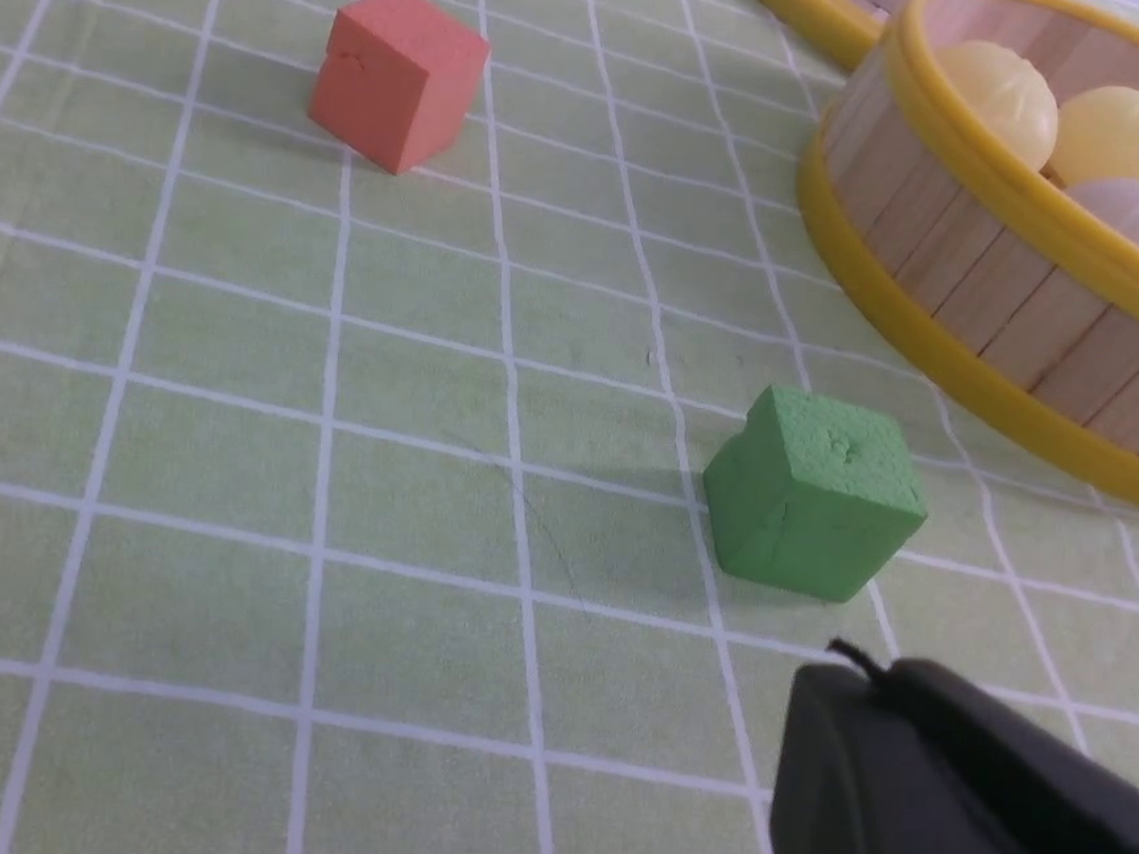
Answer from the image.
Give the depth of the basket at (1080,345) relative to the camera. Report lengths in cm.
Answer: Somewhere near 34.5 centimetres.
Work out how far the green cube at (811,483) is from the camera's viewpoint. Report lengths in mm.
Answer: Depth: 264 millimetres.
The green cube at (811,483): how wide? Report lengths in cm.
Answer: It's about 5.2 centimetres across.
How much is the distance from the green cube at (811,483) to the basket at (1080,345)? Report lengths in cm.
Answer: Roughly 13.7 centimetres in a straight line.
